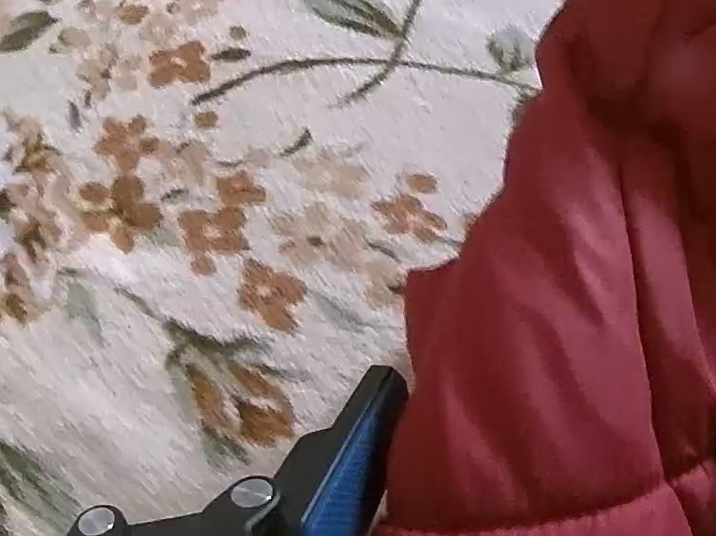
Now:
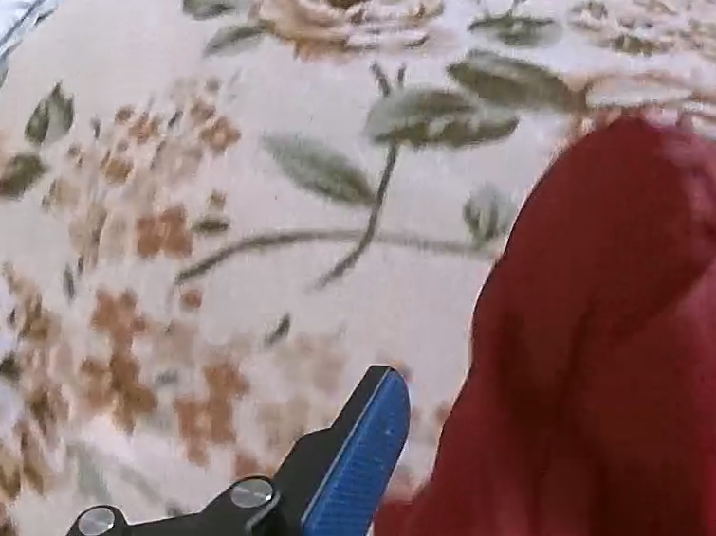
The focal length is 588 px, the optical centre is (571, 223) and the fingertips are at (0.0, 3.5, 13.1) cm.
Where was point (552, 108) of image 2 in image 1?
out of view
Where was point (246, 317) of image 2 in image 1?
[263, 133]
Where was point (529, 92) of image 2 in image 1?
out of view
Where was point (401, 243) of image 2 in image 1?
[426, 68]
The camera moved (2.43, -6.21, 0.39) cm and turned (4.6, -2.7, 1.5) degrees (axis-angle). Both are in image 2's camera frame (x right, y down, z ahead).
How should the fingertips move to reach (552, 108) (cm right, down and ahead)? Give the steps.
In image 1: out of view, so can't triangulate
Estimated depth ≈ 35.5 cm
Right of the camera ≈ -1.2 cm
Down from the camera ≈ -7.1 cm
Offset = (right, down, depth) - fingertips = (-1.2, -7.1, 35.5) - (0.0, 3.5, 13.1) = (-1.2, -10.6, 22.4) cm
Between the fingers? no
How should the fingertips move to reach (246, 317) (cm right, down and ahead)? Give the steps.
In image 1: (263, 133)
Lens distortion: too large to triangulate
Estimated depth ≈ 24.3 cm
Right of the camera ≈ -15.3 cm
Down from the camera ≈ 4.4 cm
Offset = (right, down, depth) - fingertips = (-15.3, 4.4, 24.3) - (0.0, 3.5, 13.1) = (-15.3, 0.9, 11.2) cm
Between the fingers? no
